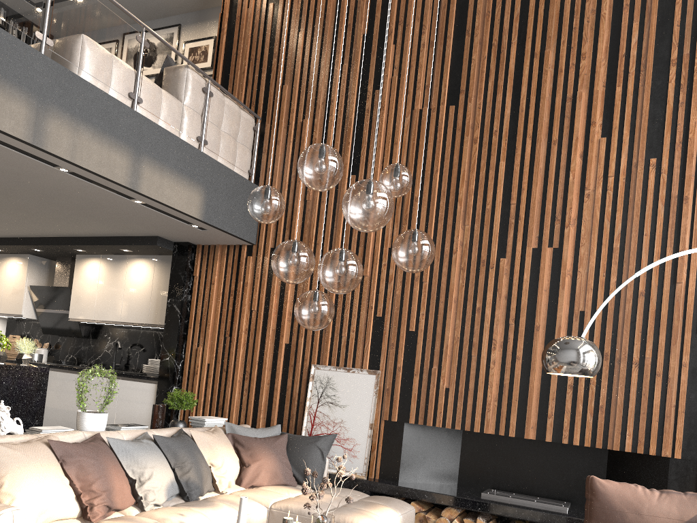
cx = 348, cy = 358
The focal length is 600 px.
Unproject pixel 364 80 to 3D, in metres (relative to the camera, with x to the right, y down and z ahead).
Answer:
(0.16, -2.74, 5.87)

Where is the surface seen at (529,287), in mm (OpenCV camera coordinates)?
(1541, -607, 5060)

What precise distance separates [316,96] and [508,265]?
270cm

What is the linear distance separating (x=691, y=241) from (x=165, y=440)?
4225 mm

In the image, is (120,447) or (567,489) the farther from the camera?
(567,489)

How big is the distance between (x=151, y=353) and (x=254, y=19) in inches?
157

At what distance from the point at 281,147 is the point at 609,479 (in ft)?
14.8

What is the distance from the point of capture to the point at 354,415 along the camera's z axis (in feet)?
18.2

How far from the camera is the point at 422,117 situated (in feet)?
18.2

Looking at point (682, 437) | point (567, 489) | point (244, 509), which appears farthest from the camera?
point (567, 489)

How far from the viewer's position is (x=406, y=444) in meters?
5.46

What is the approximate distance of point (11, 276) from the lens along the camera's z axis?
7915mm

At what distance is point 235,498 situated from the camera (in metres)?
4.33

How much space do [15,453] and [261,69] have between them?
4.90 meters

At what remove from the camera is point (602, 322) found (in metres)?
4.80

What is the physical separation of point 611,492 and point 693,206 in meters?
2.41

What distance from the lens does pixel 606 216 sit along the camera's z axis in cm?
483

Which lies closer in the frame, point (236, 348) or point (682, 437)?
point (682, 437)

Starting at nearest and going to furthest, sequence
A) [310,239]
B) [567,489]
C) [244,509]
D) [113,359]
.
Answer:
[244,509]
[567,489]
[310,239]
[113,359]

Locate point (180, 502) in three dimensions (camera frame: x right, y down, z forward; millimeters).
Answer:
(-1163, 1000, 4130)

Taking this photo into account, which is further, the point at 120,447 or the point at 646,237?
the point at 646,237

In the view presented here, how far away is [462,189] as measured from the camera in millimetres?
5338

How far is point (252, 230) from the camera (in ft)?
20.3
